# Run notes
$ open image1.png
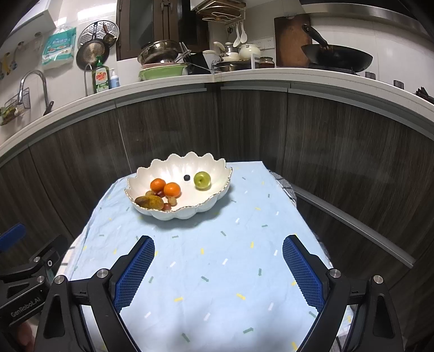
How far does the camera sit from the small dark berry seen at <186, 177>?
20.8 inches

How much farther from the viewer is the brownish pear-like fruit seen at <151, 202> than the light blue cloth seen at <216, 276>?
4.3 inches

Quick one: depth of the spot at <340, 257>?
17.5 inches

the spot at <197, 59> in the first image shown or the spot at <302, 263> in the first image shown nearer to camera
the spot at <302, 263> in the first image shown

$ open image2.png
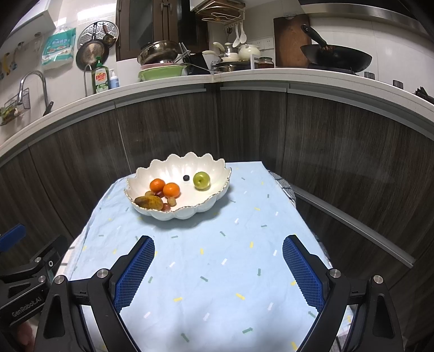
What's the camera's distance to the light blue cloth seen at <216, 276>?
10.2 inches

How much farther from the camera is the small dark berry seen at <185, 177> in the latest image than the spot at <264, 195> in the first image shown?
3.2 inches

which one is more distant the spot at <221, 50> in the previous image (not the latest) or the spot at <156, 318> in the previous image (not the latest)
the spot at <221, 50> in the previous image (not the latest)

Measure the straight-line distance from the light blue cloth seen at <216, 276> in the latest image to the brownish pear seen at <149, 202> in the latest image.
8.5 inches

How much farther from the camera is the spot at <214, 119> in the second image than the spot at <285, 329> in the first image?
25.6 inches

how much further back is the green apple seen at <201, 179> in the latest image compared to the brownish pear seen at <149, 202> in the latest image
4.0 inches

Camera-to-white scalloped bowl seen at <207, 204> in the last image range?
14.2 inches

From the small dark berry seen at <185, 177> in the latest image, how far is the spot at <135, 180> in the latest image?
6.1 inches

